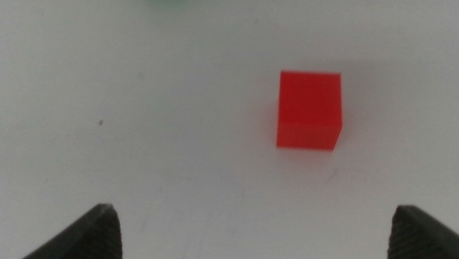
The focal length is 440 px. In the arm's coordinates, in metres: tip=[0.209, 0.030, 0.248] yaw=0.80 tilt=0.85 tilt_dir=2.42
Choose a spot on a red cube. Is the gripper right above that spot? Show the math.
Red cube: at (310, 92)
Where the gripper would land: below the image
Gap right in the image ≈ 0.044 m
Gap up in the image ≈ 0.160 m
Image right, in the arm's axes = (cos(yaw), sin(yaw)) = (cos(0.80), sin(0.80)) = (0.697, 0.717)
Image up, in the arm's axes = (-sin(yaw), cos(yaw)) = (-0.717, 0.697)
Move = gap right * image right + gap up * image up = 0.044 * (0.697, 0.717) + 0.160 * (-0.717, 0.697) = (-0.084, 0.143) m
Goal = tip + move = (0.209, 0.030) + (-0.084, 0.143) = (0.125, 0.173) m
Length of the move = sqrt((-0.084)^2 + 0.143^2) = 0.166 m
Lined up (within 0.02 m)? 0.166 >= 0.02, so no
